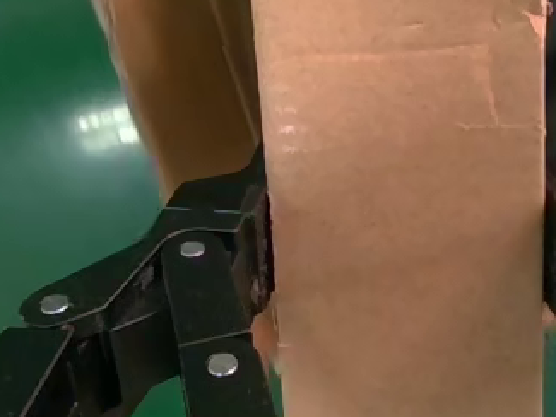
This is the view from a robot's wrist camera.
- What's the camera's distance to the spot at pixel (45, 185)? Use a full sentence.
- The depth of the spot at pixel (45, 185) is 4.8 ft.
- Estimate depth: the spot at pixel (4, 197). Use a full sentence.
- Relative to the camera, the spot at pixel (4, 197) sits at a depth of 4.9 ft.
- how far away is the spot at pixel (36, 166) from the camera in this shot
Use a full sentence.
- The camera's distance to the spot at pixel (36, 166) comes out to 4.8 ft.
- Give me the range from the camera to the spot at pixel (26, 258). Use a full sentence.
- By my estimate, the spot at pixel (26, 258) is 5.1 ft from the camera.
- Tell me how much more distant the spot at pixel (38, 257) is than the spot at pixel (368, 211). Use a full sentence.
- Along the optical axis, the spot at pixel (38, 257) is offset behind the spot at pixel (368, 211) by 4.6 ft.
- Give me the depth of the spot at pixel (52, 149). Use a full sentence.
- Looking through the camera, the spot at pixel (52, 149) is about 4.7 ft away.
